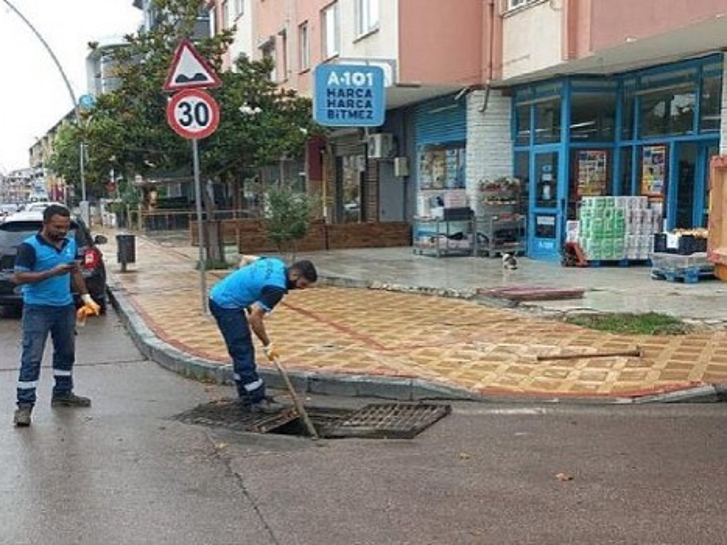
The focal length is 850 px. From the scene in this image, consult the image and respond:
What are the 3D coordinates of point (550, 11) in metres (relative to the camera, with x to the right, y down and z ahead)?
(3.10, -4.34, 14.30)

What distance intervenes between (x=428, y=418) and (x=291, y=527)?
7.32 ft

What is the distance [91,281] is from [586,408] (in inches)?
299

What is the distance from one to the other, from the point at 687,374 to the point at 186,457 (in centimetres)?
417

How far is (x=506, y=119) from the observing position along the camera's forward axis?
17344 millimetres

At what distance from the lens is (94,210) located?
55071 mm

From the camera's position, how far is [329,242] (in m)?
20.3

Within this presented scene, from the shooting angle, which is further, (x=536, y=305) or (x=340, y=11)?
(x=340, y=11)

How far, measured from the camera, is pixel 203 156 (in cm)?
1616

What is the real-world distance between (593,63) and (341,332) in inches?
297

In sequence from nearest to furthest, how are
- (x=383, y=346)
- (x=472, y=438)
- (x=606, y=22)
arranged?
1. (x=472, y=438)
2. (x=383, y=346)
3. (x=606, y=22)

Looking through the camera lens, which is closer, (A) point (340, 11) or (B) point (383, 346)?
(B) point (383, 346)

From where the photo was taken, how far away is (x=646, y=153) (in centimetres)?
1498

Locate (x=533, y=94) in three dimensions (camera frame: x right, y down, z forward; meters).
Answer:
(3.27, -3.44, 16.59)

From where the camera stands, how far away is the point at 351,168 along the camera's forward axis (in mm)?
25382

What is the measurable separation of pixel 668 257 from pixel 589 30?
3592mm

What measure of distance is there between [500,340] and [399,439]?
3096mm

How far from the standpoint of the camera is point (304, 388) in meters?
7.13

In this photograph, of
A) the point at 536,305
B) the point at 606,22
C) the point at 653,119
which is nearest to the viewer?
the point at 536,305

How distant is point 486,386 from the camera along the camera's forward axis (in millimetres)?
6846

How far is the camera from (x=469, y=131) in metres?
17.5

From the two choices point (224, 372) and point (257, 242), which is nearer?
point (224, 372)

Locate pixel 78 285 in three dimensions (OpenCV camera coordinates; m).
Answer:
(-2.22, 0.10, 6.54)
